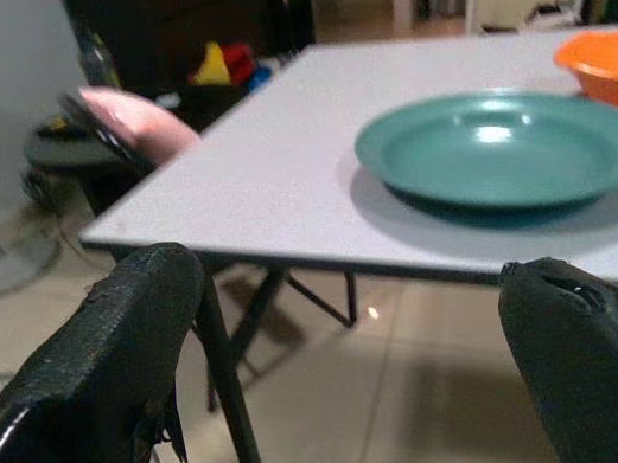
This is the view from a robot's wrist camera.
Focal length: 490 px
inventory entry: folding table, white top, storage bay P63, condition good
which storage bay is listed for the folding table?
bay P63

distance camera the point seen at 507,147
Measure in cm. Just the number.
45.3

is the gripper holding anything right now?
no, it looks empty

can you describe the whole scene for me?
it's an indoor view from just beside a white-topped table with dark legs, standing on a light tiled floor. a round green dish sits on the table with part of an orange one near it, and the background is blurry with some pink, yellow and red items. two dark gripper fingers show at the bottom of the view.

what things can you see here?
a white table with a dark edge, a green plate, part of an orange dish, something pink by the table, some colorful items in the back and two black gripper fingers.

